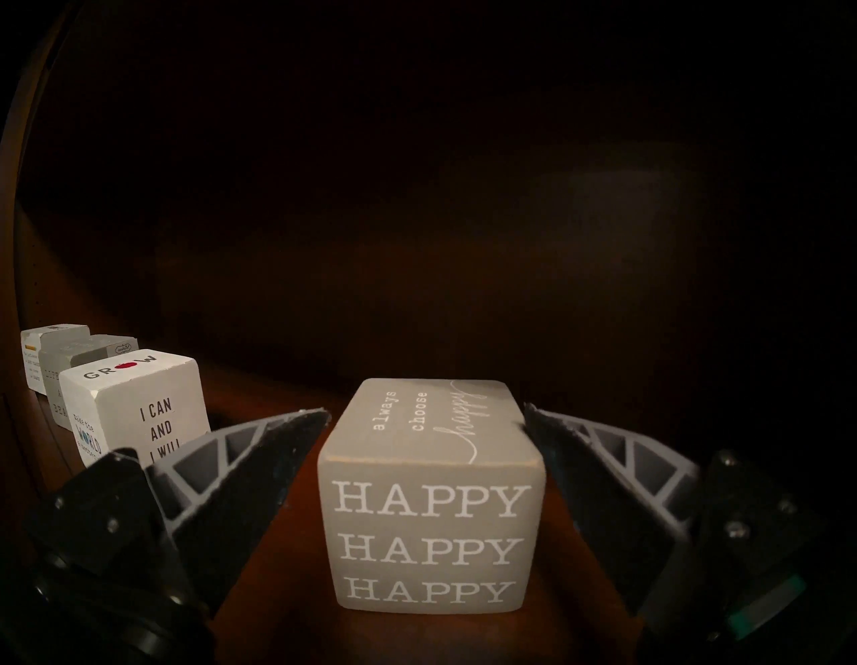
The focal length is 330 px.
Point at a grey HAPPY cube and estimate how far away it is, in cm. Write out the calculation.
Pixel: (429, 520)
Endpoints: (320, 494), (542, 498)
Size in pixels = √((542 − 320)² + (498 − 494)²) = 222 px
Physical size ≈ 7.0 cm
Depth = focal length × physical size / size in pixels = 330 × 7.0 / 222 = 10.4 cm
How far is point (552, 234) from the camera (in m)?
0.264
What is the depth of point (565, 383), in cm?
28.0
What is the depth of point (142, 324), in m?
0.573
